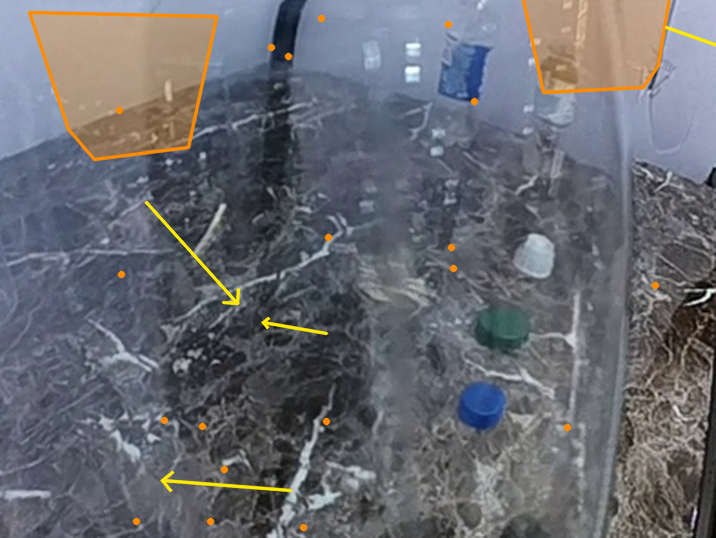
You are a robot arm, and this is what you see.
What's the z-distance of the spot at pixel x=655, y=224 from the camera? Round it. approximately 62 centimetres
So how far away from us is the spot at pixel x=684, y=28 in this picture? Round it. approximately 72 centimetres
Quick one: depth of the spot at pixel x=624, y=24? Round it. approximately 76 centimetres
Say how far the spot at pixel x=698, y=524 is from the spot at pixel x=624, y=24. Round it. approximately 68 centimetres
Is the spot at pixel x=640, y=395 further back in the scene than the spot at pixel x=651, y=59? no
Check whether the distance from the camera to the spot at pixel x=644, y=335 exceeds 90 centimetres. no
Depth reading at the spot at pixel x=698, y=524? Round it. approximately 32 centimetres
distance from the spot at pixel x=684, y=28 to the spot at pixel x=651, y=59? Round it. approximately 7 centimetres
